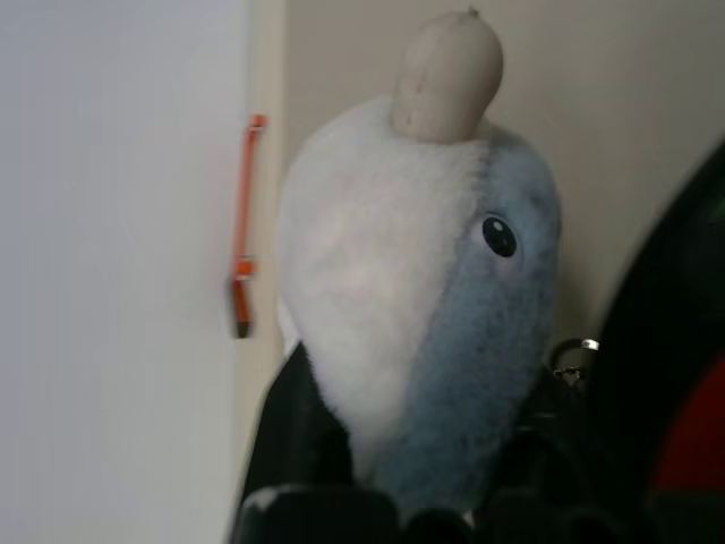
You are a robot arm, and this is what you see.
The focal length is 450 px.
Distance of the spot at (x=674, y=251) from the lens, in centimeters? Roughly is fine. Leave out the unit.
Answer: 9
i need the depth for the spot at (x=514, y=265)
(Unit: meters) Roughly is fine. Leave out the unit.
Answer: 0.06
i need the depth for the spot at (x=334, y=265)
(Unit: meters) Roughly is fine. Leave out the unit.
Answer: 0.06
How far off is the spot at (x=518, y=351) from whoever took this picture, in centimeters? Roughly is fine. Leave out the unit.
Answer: 6
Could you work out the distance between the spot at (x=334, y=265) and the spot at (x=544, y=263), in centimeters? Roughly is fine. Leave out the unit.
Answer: 3
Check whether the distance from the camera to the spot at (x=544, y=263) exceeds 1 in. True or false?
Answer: true
